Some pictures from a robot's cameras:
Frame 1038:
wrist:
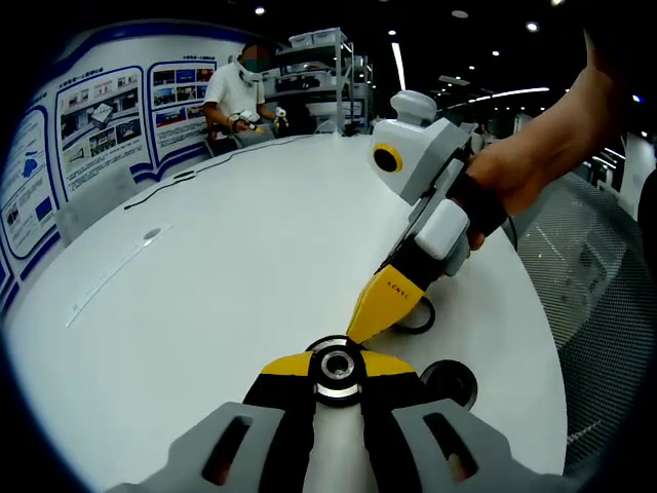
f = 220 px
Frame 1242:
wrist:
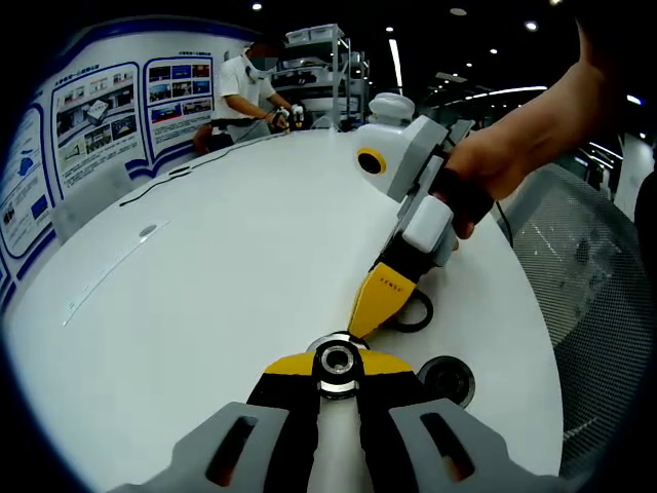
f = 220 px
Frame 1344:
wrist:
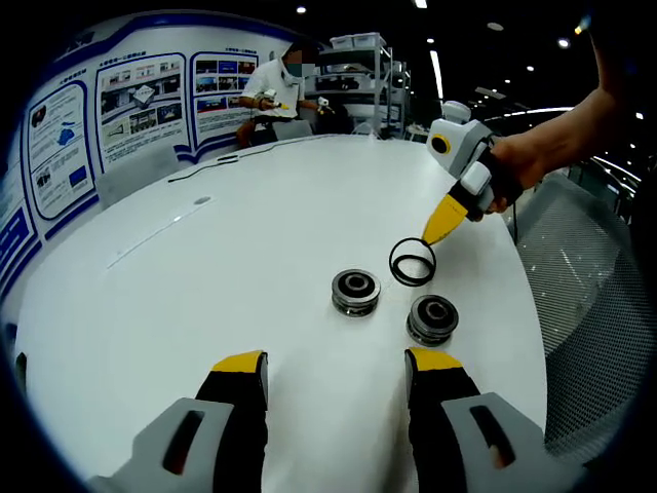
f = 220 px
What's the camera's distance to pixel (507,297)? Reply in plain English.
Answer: Looking through the camera, pixel (507,297) is about 18.1 cm away.
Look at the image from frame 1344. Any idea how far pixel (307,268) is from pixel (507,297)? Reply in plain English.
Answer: The distance from pixel (307,268) to pixel (507,297) is 22.9 cm.
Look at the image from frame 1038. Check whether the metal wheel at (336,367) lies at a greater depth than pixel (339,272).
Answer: No
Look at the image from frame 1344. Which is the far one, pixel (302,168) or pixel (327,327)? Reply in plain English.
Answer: Measured from the camera, the farther of pixel (302,168) and pixel (327,327) is pixel (302,168).
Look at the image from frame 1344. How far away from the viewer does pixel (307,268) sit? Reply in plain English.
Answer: The camera is separated from pixel (307,268) by 22.8 cm.
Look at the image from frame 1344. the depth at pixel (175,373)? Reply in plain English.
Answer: The image puts pixel (175,373) at a depth of 11.8 cm.
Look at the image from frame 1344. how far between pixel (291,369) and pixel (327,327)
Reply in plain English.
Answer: The direct distance between pixel (291,369) and pixel (327,327) works out to 4.6 cm.
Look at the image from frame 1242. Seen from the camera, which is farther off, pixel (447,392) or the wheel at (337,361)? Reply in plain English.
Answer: Between pixel (447,392) and the wheel at (337,361), the object deeper in the scene is the wheel at (337,361).
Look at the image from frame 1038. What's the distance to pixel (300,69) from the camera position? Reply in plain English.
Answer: As far as I can tell, pixel (300,69) is 261.0 cm from the camera.
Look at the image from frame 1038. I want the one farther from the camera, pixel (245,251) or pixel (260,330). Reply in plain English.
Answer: Comparing pixel (260,330) and pixel (245,251), the more distant object is pixel (245,251).
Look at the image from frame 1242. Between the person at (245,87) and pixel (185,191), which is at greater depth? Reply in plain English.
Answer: Between the person at (245,87) and pixel (185,191), the object deeper in the scene is the person at (245,87).
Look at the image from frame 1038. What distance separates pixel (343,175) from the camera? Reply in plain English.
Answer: Along the camera's viewing axis, pixel (343,175) is 50.0 cm out.
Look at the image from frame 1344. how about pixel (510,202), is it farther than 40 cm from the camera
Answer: No
